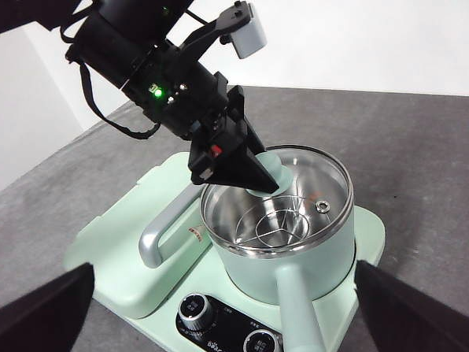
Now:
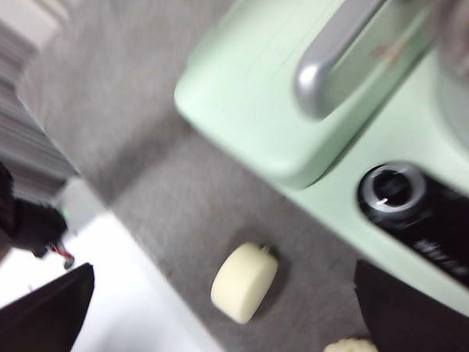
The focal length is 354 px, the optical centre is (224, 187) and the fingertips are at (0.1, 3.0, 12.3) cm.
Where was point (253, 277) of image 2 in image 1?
out of view
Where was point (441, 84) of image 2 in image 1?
[218, 248]
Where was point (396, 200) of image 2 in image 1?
[194, 313]
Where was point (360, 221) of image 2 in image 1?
[176, 335]
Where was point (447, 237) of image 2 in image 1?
[223, 337]
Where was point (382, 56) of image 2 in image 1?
[192, 232]
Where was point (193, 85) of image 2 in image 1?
[78, 253]
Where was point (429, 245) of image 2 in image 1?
[212, 344]
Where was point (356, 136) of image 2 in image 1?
[180, 282]
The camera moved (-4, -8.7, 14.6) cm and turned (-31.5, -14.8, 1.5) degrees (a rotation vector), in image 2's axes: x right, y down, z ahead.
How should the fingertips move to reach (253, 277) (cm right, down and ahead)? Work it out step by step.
Match in image 1: out of view, so can't triangulate
Depth by eye ≈ 29.3 cm
Right of the camera = (x − centre x) × depth ÷ focal length = (253 − 224) × 29.3 ÷ 354 = 2.4 cm
Down from the camera = (y − centre y) × depth ÷ focal length = (277 − 187) × 29.3 ÷ 354 = 7.4 cm
From the fingertips = (right, down, depth) − fingertips = (2.4, 7.4, 29.3) − (0.1, 3.0, 12.3) = (2.3, 4.4, 17.0) cm
Between the fingers? no
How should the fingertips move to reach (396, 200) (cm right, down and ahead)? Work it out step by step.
Match in image 1: (194, 313)
Lens distortion: small
With the camera's turn undone = (194, 313) rotated by (31.5, 14.8, -1.5) degrees = (289, 111)
Parallax in x = 289 − 396 = -107 px
Pixels from centre = 289 − 224 = 65 px
Depth = (focal length × move right − pixels from centre × move ahead) ÷ parallax = (354 × (-4) − 65 × 14.6) ÷ (-107) = (-1416 − 949) ÷ (-107) = -2365 ÷ (-107) = 22.1 cm
Right of the camera = (x − centre x) × depth ÷ focal length = (396 − 224) × 22.1 ÷ 354 = 10.7 cm
Down from the camera = (y − centre y) × depth ÷ focal length = (200 − 187) × 22.1 ÷ 354 = 0.8 cm
From the fingertips = (right, down, depth) − fingertips = (10.7, 0.8, 22.1) − (0.1, 3.0, 12.3) = (10.6, -2.2, 9.8) cm
Between the fingers? no
